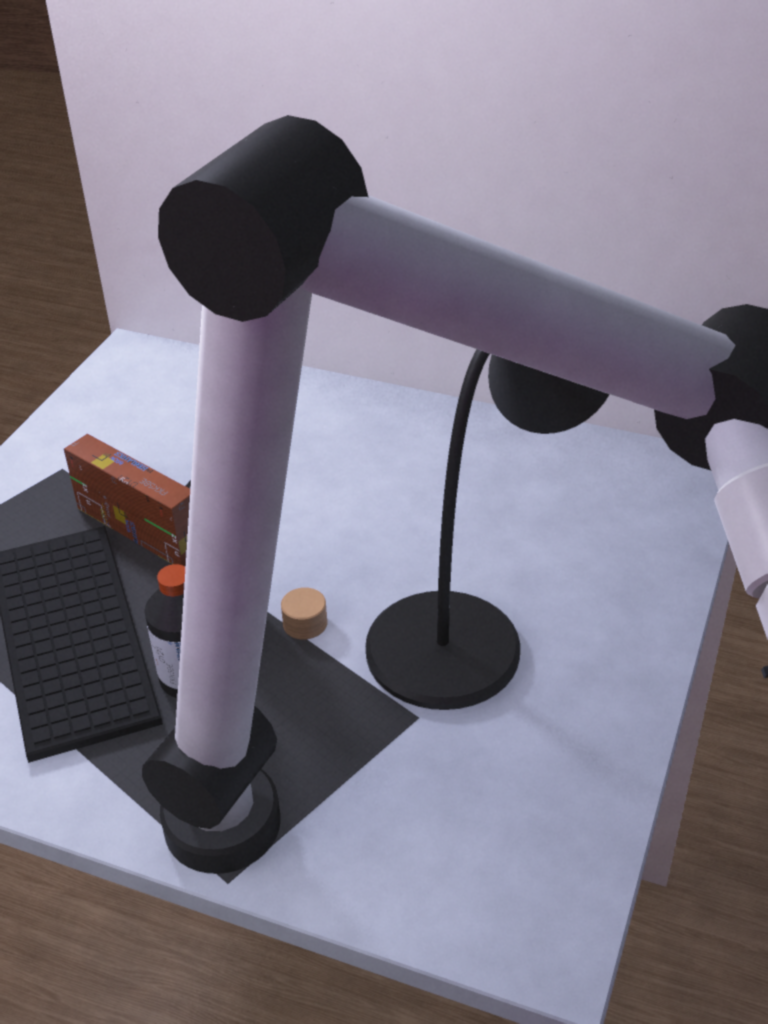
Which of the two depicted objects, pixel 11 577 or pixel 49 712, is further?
pixel 11 577

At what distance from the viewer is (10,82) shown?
15.886 ft

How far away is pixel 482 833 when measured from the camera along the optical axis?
1119 millimetres

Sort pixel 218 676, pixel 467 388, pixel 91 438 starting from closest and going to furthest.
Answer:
pixel 218 676
pixel 467 388
pixel 91 438

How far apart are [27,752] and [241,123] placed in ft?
2.52

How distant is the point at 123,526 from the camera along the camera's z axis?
1.42 m

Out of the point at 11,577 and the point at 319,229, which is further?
the point at 11,577

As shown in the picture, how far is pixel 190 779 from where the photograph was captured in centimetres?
101.4

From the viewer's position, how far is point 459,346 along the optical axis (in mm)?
1572

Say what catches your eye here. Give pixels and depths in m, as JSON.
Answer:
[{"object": "cylinder", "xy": [304, 613], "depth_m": 1.286}, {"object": "box", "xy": [130, 497], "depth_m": 1.372}]

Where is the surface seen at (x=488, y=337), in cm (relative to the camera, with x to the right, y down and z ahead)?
(6.1, -10.2, 73.1)

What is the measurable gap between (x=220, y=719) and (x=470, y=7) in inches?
30.99

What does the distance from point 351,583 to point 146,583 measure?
0.738 ft

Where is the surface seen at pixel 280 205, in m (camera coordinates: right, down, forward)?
(-0.052, -0.155, 0.632)

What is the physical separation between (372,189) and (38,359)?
6.935 ft

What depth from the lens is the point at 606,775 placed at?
1.16 metres

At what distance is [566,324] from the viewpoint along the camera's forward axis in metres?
0.74

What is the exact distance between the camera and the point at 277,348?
71.0cm
